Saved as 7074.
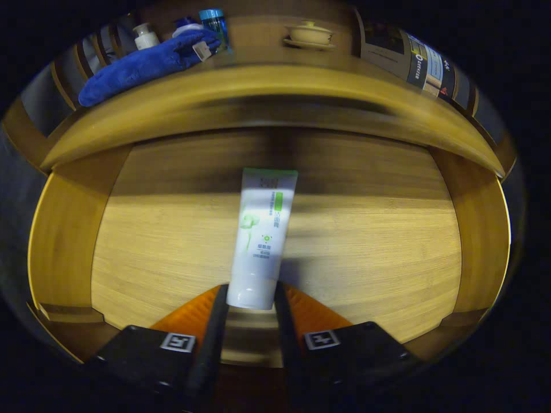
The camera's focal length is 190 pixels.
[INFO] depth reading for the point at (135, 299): 14.6 centimeters
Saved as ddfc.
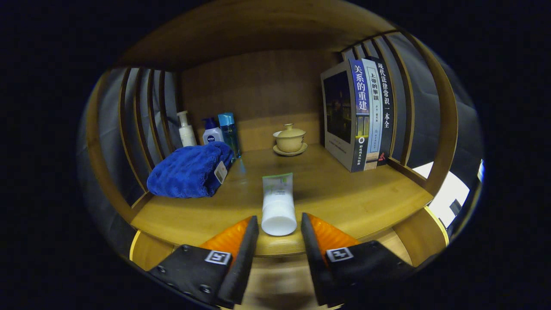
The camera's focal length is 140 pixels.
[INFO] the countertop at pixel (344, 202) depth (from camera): 20.0 centimeters
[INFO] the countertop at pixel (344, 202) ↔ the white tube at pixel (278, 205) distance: 11.6 centimeters
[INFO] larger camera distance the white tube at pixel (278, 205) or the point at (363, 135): the point at (363, 135)
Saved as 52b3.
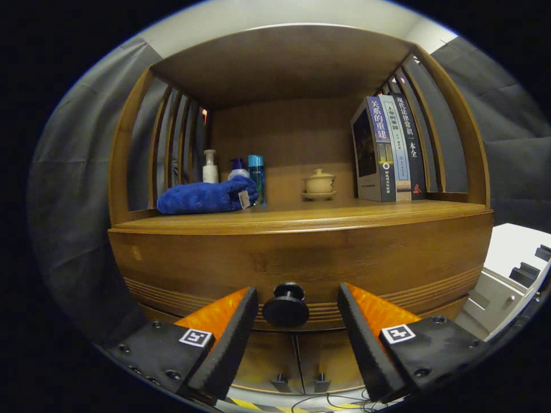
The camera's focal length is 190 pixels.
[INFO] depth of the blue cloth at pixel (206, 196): 33.2 centimeters
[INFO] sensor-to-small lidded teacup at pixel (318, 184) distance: 46.5 centimeters
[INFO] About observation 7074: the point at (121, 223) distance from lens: 18.0 centimeters
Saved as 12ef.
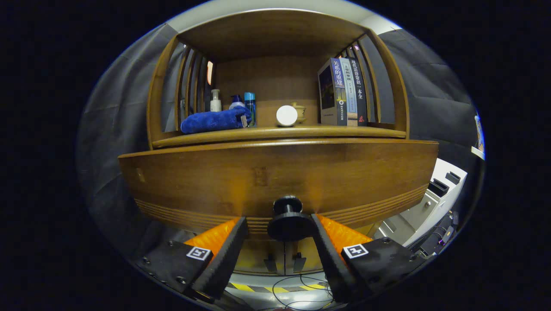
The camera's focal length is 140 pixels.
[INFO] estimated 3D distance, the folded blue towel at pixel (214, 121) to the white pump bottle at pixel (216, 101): 24.0 centimeters
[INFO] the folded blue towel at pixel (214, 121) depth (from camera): 32.8 centimeters
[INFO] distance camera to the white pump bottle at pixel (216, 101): 48.6 centimeters
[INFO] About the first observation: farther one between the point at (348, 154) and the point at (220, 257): the point at (348, 154)
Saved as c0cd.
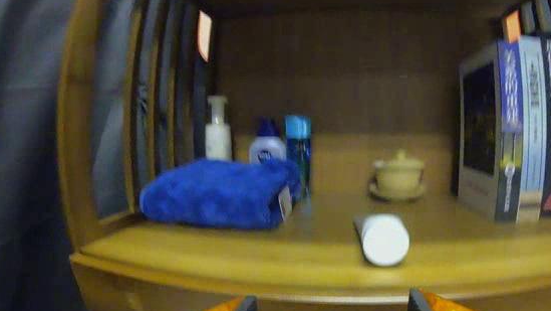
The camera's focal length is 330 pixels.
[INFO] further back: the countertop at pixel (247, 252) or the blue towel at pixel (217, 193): the blue towel
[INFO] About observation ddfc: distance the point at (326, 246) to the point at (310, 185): 17.3 centimeters
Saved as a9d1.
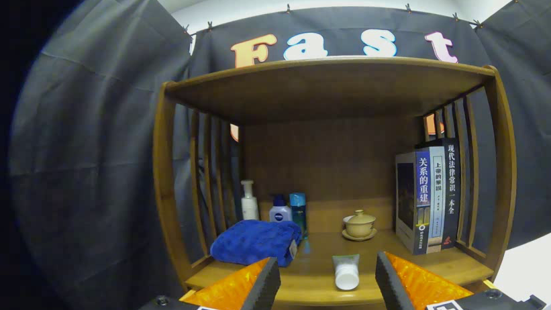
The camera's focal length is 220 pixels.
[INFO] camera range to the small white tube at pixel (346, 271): 29.8 centimeters
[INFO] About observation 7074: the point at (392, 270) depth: 16.3 centimeters
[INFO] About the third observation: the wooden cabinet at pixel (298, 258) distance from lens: 16.8 centimeters
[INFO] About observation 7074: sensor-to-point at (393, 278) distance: 15.9 centimeters
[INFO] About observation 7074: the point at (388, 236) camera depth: 17.7 centimeters
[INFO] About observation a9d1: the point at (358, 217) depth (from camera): 51.9 centimeters
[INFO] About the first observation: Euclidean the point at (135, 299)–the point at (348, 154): 32.6 centimeters
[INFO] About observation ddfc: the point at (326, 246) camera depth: 8.4 centimeters
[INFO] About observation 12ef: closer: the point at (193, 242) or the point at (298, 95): the point at (193, 242)
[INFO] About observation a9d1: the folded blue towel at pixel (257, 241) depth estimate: 44.1 centimeters
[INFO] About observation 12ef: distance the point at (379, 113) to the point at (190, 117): 54.7 centimeters
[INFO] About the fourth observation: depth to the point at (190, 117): 32.8 centimeters
